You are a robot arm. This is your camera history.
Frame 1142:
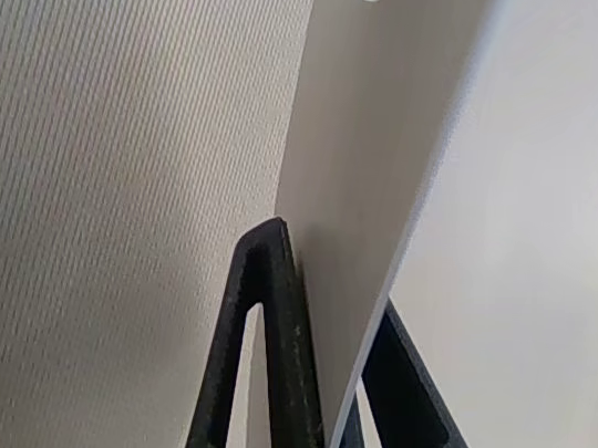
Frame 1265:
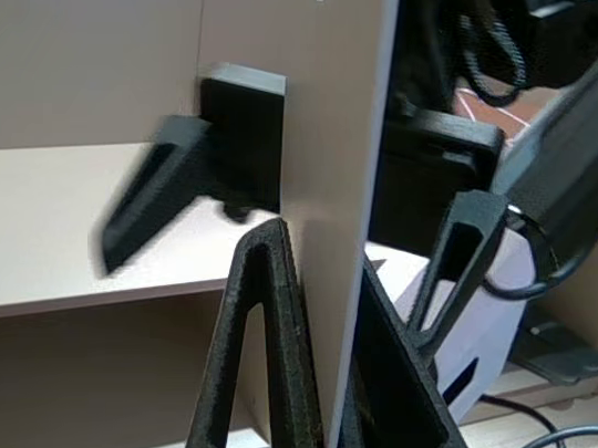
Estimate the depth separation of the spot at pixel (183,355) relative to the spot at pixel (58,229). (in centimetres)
Roughly 37.0 cm.
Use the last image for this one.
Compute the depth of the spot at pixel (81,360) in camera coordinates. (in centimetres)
Roughly 136.7 cm.
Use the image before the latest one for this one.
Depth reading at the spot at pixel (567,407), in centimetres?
Roughly 53.5 cm.
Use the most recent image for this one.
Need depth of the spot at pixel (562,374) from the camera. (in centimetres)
Roughly 144.9 cm.
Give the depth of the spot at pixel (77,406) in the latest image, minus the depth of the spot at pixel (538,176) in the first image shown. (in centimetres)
90.5 cm.
